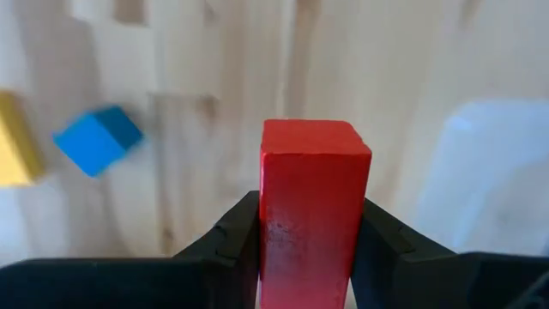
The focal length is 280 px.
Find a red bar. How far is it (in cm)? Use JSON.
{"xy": [315, 153], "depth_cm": 7.0}
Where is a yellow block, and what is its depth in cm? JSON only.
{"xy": [21, 163], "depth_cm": 18.5}
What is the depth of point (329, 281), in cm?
8.6
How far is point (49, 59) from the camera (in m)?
0.170
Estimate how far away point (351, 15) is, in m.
0.168
